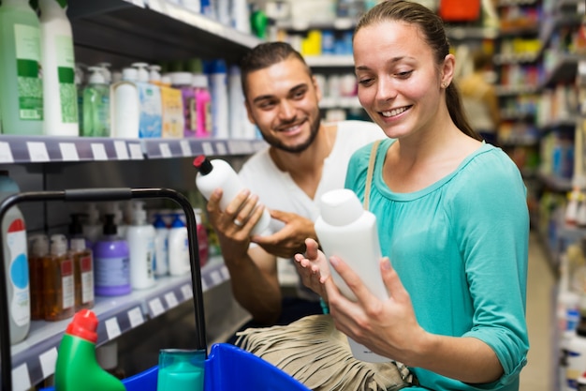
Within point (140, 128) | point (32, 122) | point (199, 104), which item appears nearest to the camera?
point (32, 122)

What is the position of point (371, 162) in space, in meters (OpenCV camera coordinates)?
(0.20, -0.08, 1.47)

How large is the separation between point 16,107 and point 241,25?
1.54m

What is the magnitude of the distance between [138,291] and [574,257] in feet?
10.7

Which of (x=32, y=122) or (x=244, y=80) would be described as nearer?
(x=32, y=122)

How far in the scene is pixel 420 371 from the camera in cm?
120

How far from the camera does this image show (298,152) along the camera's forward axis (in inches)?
85.7

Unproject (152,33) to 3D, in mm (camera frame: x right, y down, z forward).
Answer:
(-615, -707, 2545)

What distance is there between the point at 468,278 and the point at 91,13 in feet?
4.67

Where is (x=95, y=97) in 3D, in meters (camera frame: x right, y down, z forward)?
(-0.63, -0.31, 1.88)

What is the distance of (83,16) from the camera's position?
6.18 ft

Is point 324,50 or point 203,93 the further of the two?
point 324,50

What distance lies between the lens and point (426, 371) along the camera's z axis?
1.19 meters

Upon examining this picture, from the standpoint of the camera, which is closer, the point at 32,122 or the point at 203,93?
the point at 32,122

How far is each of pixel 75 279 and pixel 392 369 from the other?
1.03m

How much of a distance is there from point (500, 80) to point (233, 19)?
22.8 ft

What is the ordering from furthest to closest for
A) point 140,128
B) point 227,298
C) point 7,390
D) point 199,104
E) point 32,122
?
1. point 227,298
2. point 199,104
3. point 140,128
4. point 32,122
5. point 7,390

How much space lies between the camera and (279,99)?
2152 millimetres

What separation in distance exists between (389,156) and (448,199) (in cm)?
31

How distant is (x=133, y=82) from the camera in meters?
2.01

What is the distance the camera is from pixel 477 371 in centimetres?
103

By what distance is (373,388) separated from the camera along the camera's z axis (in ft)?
3.76

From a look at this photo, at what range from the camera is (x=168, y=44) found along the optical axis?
111 inches
